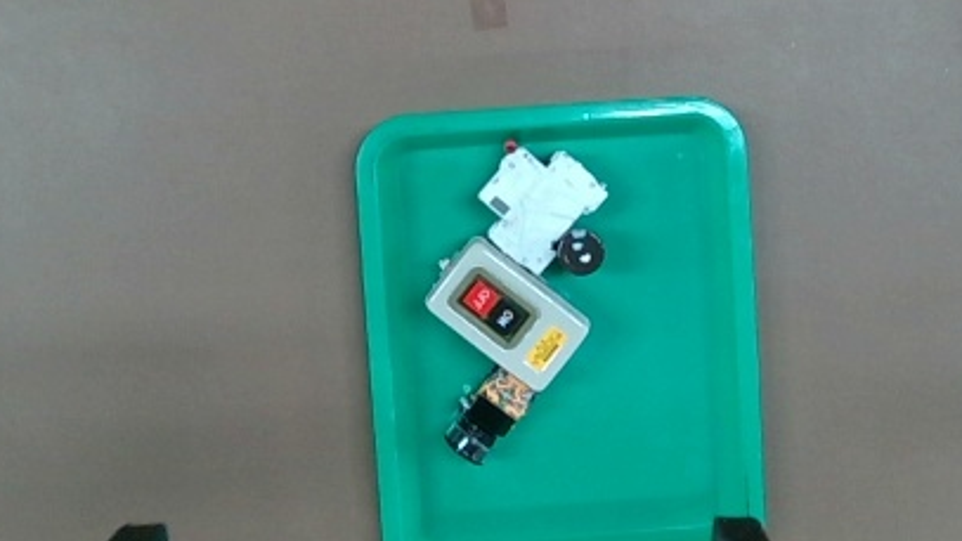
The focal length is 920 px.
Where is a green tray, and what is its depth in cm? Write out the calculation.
Pixel: (641, 447)
Opposite edges: (370, 358), (755, 333)
Apparent span = √((755 − 370)² + (358 − 333)²) = 386 px
Actual span ≈ 26.2 cm
Distance = focal length × actual span ÷ apparent span = 920 × 26.2 ÷ 386 = 62.4 cm
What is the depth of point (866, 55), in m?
0.643
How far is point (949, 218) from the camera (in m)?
0.649
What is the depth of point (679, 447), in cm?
65.0
